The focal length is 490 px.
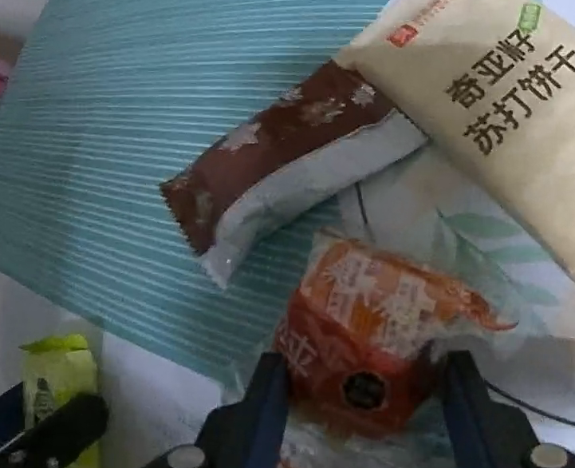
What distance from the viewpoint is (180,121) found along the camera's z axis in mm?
204

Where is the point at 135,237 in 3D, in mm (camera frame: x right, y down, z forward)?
(-64, 1, 198)

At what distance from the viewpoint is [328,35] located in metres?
0.181

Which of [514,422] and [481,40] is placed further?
[481,40]

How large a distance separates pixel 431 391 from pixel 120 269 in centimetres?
13.9

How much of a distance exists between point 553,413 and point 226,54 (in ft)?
0.607

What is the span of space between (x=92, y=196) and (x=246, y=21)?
10.6 centimetres

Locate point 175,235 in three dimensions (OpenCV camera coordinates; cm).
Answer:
(-4.4, 0.0, 18.7)

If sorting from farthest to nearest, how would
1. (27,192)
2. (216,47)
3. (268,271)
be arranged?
(27,192) → (216,47) → (268,271)

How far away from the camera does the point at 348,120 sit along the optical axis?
15.7cm

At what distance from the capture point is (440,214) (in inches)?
5.61

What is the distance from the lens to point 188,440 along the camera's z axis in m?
0.163

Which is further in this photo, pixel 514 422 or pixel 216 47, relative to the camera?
pixel 216 47

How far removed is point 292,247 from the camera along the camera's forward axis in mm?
163

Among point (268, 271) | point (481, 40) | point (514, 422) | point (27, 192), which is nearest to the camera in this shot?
point (514, 422)

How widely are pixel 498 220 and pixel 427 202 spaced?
23 millimetres

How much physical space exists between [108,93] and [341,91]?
13.5 cm

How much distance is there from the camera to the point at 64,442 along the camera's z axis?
0.152 metres

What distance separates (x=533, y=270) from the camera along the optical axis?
0.125 meters

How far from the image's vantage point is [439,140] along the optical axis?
14.0 centimetres

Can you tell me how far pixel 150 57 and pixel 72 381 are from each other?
0.154 m

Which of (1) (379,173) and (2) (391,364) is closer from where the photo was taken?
(2) (391,364)

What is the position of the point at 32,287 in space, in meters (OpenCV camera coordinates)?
(-0.132, 0.026, 0.226)
